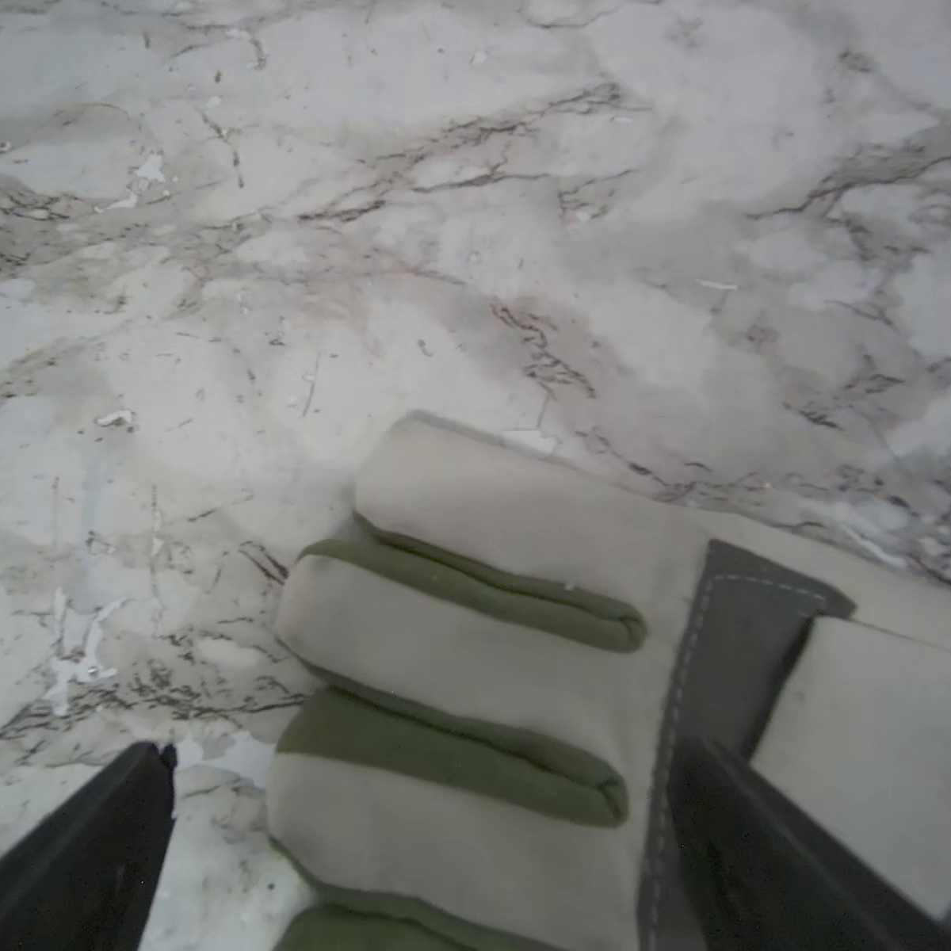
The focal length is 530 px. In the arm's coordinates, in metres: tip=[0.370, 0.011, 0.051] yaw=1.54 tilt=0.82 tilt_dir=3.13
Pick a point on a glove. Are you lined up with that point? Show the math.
Glove: at (509, 625)
Going straight down, the gripper lands at: (414, 754)
Offset right in the picture ≈ 0.023 m
Offset up in the picture ≈ 0.027 m
Picture right, in the arm's axes = (cos(yaw), sin(yaw)) = (cos(1.54), sin(1.54)) = (0.031, 1.000)
Picture up, in the arm's axes = (-sin(yaw), cos(yaw)) = (-1.000, 0.031)
Move = offset right × picture right + offset up × picture up = 0.023 × (0.031, 1.000) + 0.027 × (-1.000, 0.031) = (-0.026, 0.024) m
New position = tip + move = (0.370, 0.011) + (-0.026, 0.024) = (0.344, 0.035) m
Length of the move = √((-0.026)² + 0.024²) = 0.035 m
Lined up (within 0.02 m)? 0.035 ≥ 0.02, so no
